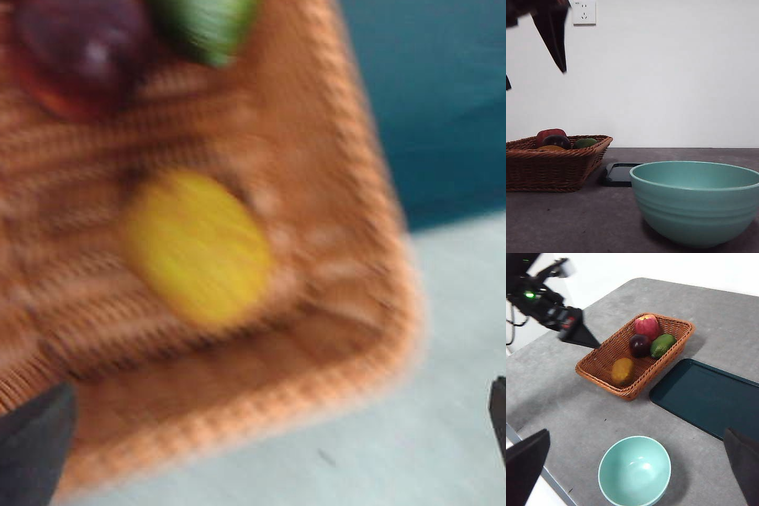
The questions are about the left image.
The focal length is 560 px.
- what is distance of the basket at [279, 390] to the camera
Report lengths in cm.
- approx. 22.2 centimeters
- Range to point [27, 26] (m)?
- approx. 0.231 meters
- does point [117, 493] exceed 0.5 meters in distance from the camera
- no
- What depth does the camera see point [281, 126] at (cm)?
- approx. 27.7 centimeters
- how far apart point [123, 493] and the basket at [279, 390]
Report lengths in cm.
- approx. 10.4 centimeters
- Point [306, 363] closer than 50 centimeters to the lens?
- yes
